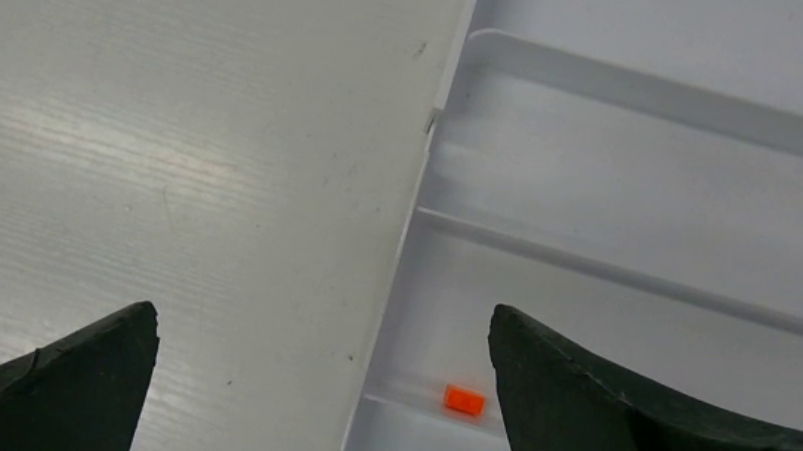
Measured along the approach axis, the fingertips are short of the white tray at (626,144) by 12.9 cm.
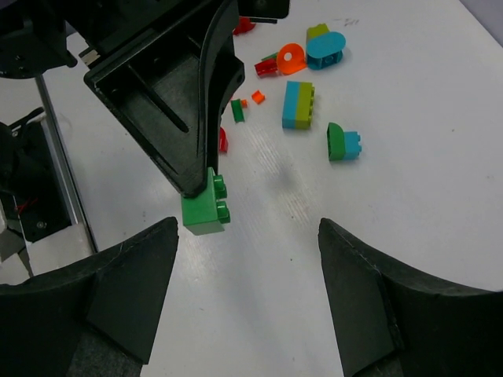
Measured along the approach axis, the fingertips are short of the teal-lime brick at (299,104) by 30.3 cm.
